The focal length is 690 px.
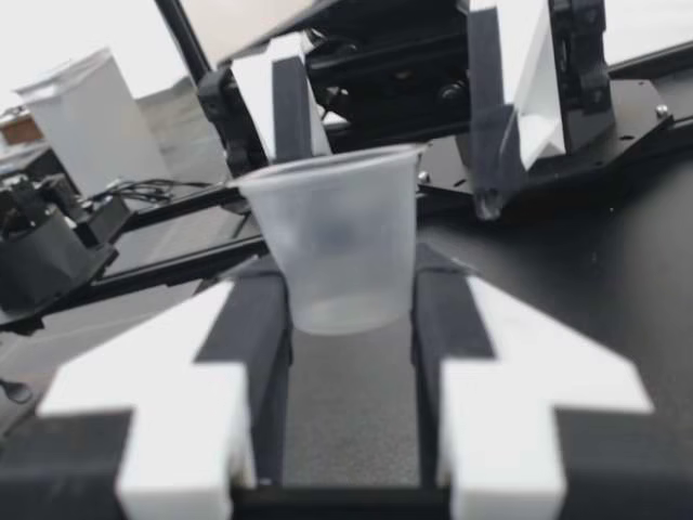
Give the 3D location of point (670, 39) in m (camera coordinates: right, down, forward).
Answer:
(0.329, -0.232, 0.692)

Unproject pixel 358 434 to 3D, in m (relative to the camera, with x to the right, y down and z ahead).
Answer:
(0.008, 0.091, 0.378)

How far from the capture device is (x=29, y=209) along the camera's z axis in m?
0.693

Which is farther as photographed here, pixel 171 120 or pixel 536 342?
pixel 171 120

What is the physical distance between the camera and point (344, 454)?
36.9cm

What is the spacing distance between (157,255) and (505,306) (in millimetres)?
694

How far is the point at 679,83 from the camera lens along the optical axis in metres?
0.605

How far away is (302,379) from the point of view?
445mm

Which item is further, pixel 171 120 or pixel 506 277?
pixel 171 120

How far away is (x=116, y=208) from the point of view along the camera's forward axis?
0.819 metres

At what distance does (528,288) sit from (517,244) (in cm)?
6.1

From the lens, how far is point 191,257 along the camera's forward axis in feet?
2.157

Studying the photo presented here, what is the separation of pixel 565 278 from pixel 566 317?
41 millimetres

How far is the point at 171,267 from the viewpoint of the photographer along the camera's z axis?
0.664 m

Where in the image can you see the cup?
(337,232)

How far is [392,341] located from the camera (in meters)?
0.441

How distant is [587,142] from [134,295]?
17.24 inches
